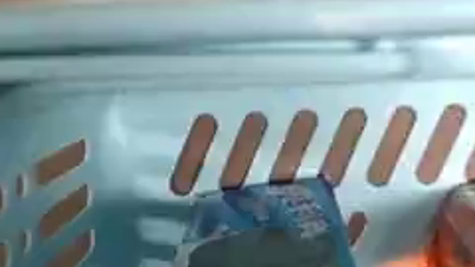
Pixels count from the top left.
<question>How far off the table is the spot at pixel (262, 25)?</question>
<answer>It's 18.0 cm up.</answer>
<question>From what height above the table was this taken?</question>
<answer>The camera is at 33.4 cm.</answer>
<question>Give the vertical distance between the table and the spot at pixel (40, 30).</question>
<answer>It's 18.0 cm up.</answer>
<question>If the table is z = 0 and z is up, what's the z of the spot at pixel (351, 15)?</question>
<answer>It's 17.9 cm up.</answer>
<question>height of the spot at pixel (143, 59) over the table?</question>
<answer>Its height is 17.6 cm.</answer>
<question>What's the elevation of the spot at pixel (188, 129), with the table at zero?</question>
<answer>Its height is 0.0 cm.</answer>
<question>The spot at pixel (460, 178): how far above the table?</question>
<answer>It's 0.0 cm up.</answer>
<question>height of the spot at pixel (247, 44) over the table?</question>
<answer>It's 17.6 cm up.</answer>
